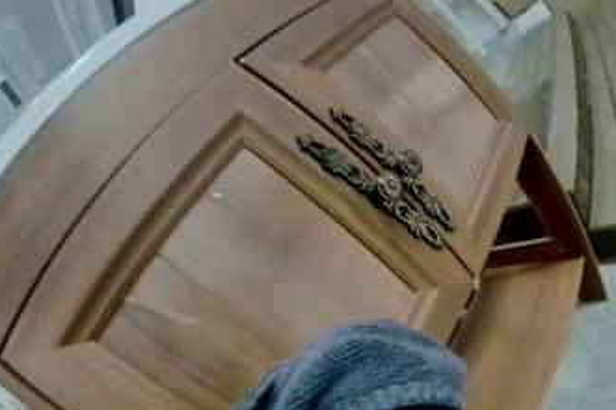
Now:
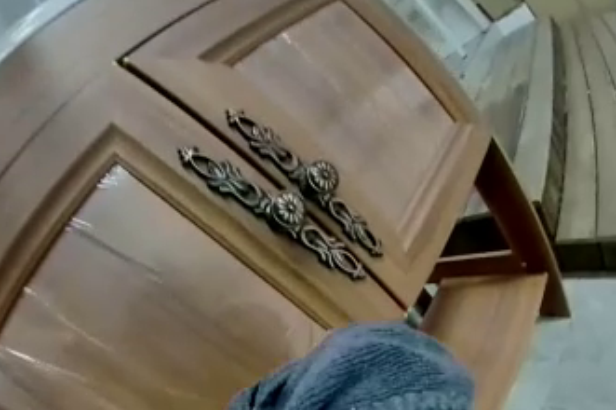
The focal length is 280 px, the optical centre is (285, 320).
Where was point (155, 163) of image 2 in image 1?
[277, 146]
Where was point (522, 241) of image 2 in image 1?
[559, 228]
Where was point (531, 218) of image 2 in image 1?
[566, 205]
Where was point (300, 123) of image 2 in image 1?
[383, 120]
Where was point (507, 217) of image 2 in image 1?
[544, 206]
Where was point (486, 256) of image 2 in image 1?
[529, 243]
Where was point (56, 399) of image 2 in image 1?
[185, 351]
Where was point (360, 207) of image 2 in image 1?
[435, 190]
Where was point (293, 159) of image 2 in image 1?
[383, 149]
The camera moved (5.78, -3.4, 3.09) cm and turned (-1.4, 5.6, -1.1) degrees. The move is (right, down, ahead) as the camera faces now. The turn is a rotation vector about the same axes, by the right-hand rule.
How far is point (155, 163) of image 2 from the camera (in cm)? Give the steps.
Match in image 1: (277, 146)
Lens distortion: too large to triangulate
Depth by eye: about 14.8 cm
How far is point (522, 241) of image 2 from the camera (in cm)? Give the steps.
Match in image 1: (559, 228)
Lens distortion: too large to triangulate
Depth by eye: about 36.6 cm
